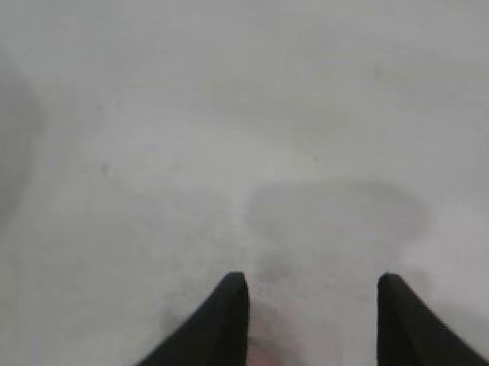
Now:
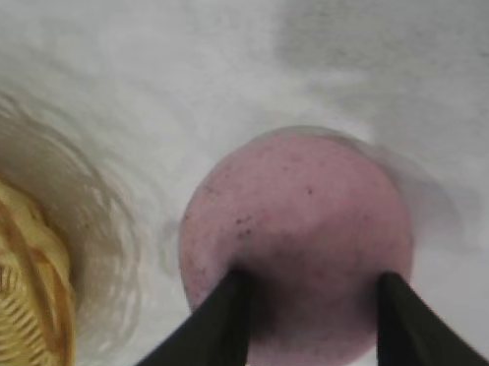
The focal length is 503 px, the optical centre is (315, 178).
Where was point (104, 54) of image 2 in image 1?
[79, 286]
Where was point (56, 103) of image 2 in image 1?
[37, 322]
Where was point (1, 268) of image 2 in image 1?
out of view
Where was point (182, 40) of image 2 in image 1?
[137, 276]
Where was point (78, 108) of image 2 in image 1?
[53, 325]
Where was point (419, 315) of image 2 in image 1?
on the gripper
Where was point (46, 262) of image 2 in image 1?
out of view
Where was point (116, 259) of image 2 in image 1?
out of view
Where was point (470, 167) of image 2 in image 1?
[322, 353]
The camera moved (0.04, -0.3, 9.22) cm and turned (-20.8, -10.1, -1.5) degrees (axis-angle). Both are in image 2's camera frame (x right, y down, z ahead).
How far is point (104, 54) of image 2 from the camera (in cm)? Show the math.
Match in image 1: (79, 286)
Lens distortion: small
Corrected for the turn = (79, 286) rotated by (20.8, 10.1, 1.5) degrees = (182, 95)
Parallax in x = 182 - 104 = 78 px
Pixels from centre = 182 - 315 = -133 px
Depth = (focal length × move right - pixels from centre × move ahead) / parallax = (503 × 0.04 - (-133) × 9.22) / 78 = (20.12 - (-1226.26)) / 78 = 1246.38 / 78 = 16.0 cm
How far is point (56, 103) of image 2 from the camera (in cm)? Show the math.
Match in image 1: (37, 322)
Lens distortion: small
Corrected for the turn = (37, 322) rotated by (20.8, 10.1, 1.5) degrees = (150, 126)
Parallax in x = 150 - 56 = 94 px
Pixels from centre = 150 - 315 = -165 px
Depth = (focal length × move right - pixels from centre × move ahead) / parallax = (503 × 0.04 - (-165) × 9.22) / 94 = (20.12 - (-1521.3)) / 94 = 1541.42 / 94 = 16.4 cm
